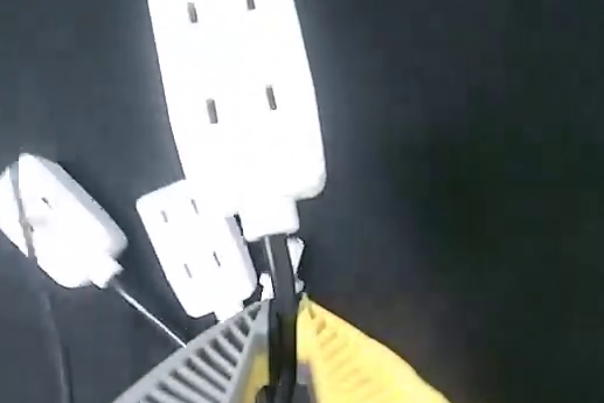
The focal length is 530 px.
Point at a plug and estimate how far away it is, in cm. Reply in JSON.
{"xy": [77, 241], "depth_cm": 21.0}
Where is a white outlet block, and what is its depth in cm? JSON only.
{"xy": [226, 22], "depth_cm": 11.7}
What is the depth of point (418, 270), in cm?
20.8
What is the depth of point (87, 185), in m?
0.222
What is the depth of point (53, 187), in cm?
21.1
